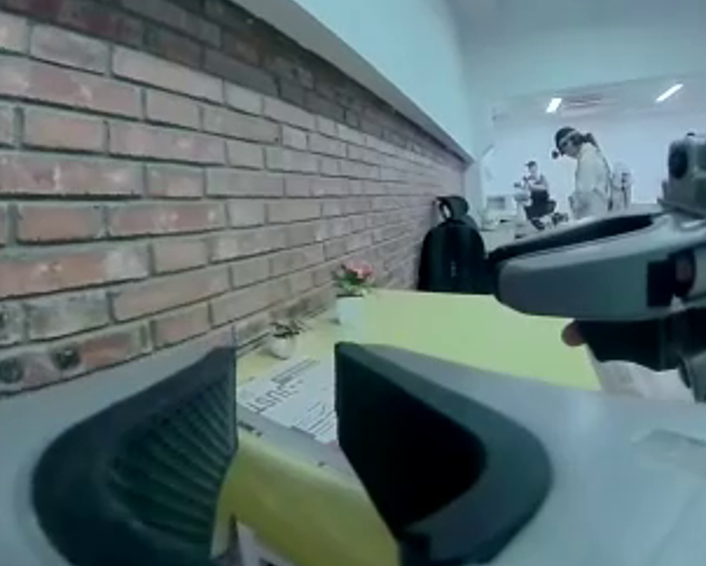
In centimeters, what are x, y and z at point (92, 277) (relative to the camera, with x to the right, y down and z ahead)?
(-33.0, 1.0, 38.2)

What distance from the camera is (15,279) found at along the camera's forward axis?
0.952 ft

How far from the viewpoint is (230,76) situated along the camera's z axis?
1.827ft

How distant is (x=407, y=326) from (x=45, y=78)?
0.837 m

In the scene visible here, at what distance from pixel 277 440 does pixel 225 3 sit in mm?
754

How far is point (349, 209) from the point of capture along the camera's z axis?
1092 millimetres

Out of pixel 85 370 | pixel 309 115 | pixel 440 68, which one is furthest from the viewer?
pixel 440 68

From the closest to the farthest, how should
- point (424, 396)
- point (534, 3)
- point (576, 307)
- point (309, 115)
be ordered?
point (424, 396)
point (576, 307)
point (309, 115)
point (534, 3)

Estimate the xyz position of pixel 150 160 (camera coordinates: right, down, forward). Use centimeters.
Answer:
(-29.5, -17.0, 43.6)

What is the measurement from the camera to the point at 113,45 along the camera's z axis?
33.6 centimetres

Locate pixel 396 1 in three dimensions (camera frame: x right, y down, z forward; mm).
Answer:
(224, -1065, 1102)

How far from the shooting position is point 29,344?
1.039 feet

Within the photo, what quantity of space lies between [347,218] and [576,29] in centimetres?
379.5

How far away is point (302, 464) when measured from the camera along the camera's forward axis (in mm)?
402

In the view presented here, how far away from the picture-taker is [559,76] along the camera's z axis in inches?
122.07

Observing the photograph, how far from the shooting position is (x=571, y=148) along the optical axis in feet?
8.344

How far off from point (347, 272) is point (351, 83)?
678mm

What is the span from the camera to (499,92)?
3.342m

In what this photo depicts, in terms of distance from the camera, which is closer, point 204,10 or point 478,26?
point 204,10

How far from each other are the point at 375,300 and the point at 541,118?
4565mm

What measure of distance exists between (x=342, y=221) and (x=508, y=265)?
904 mm

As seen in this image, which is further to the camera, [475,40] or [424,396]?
[475,40]

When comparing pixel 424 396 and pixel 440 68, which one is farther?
pixel 440 68
